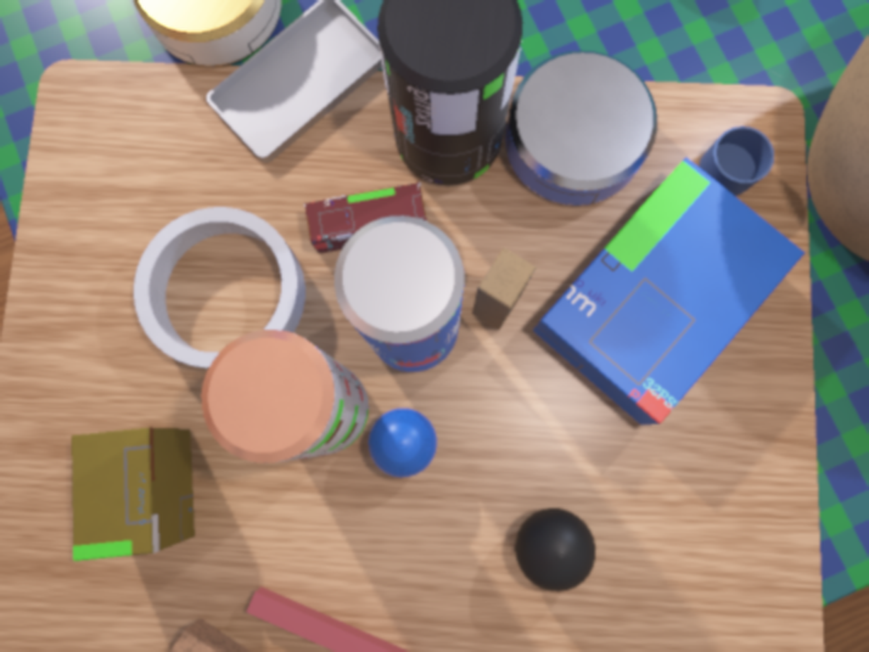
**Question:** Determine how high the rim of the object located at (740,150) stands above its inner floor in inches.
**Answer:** 0.8

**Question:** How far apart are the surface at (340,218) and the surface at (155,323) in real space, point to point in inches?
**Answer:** 4.7

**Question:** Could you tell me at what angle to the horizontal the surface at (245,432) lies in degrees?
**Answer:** 0

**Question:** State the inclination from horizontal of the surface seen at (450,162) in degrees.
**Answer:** 90

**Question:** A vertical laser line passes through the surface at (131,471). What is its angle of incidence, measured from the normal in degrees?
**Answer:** 0

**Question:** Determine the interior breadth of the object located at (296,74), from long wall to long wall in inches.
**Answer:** 2.1

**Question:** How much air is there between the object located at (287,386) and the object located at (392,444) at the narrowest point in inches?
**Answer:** 0.2

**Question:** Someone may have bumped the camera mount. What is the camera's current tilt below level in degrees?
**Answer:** 81

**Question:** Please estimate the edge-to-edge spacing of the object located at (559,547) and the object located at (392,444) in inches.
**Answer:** 2.3

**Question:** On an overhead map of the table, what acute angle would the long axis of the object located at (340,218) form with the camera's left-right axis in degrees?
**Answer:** 10

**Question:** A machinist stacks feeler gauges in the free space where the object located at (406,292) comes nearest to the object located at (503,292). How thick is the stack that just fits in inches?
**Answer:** 0.4

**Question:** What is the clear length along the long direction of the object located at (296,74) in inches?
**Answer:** 3.9

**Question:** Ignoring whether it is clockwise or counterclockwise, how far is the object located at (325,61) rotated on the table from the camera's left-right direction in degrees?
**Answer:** 43

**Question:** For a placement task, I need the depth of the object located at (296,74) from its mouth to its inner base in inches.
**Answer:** 0.3

